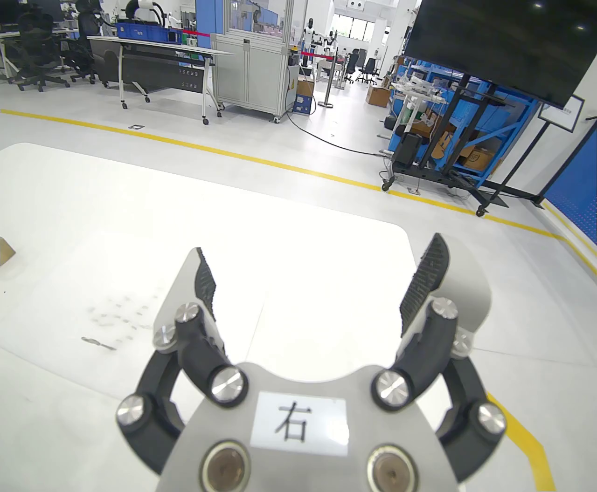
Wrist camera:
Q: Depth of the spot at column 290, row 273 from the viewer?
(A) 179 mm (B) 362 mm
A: B
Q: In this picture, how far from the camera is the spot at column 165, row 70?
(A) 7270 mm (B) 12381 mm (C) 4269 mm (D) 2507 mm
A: D
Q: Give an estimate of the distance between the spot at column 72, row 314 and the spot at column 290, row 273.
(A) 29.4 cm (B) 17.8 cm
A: A
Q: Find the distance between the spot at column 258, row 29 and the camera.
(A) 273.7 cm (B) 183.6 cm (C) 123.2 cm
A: A
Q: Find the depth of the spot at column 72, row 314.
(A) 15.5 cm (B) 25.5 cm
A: B
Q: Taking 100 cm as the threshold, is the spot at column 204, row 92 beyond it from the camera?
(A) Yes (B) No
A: A
